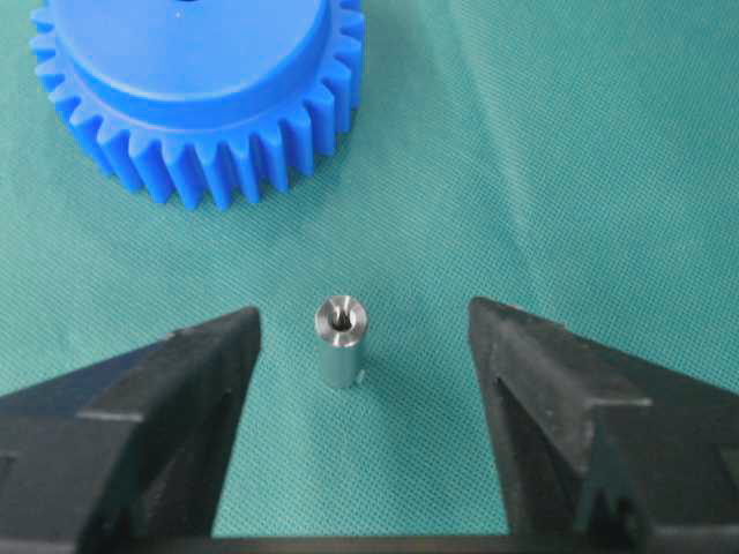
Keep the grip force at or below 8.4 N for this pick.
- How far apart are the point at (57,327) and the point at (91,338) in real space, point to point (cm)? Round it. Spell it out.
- one centimetre
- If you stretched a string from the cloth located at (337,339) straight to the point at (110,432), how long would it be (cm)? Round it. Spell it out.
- eight centimetres
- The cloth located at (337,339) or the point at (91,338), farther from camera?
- the point at (91,338)
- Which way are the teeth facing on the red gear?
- The gear is blue, not red, and its teeth face outward around its rim.
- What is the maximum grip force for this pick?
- The maximum grip force is 8.4 N.
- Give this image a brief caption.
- Gripper fingers near a small upright part
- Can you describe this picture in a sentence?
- A small silver metal cylinder stands on a green surface between two dark gripper fingers, with part of a blue gear at the top left.
